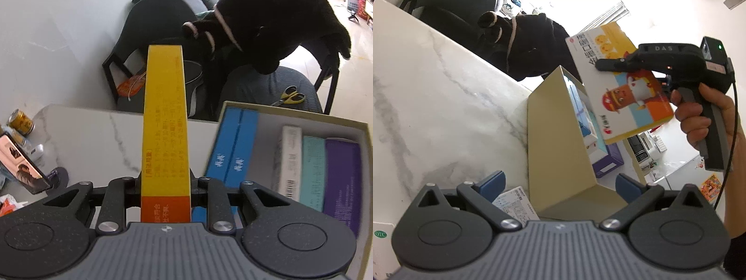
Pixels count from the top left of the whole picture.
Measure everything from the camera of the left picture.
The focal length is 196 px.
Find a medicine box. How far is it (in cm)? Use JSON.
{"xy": [164, 131], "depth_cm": 9.8}
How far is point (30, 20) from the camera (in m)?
0.53
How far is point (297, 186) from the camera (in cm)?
20.2
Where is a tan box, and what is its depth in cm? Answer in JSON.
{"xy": [299, 112], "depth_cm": 22.9}
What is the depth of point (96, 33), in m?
0.86
